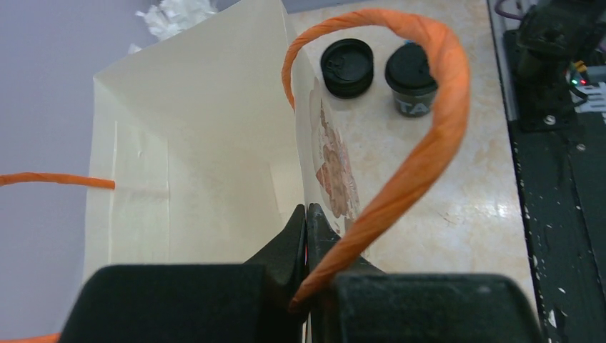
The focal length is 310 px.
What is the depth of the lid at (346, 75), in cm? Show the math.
Actual span ≈ 10.4 cm
Endpoints: (345, 39), (348, 98)
Span in pixels = √((348 − 345)² + (98 − 39)²) = 59 px
Distance = focal length × actual span / span in pixels = 310 × 10.4 / 59 = 54.6 cm
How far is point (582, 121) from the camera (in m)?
0.433
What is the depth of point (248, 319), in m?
0.031
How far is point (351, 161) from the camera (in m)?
0.519
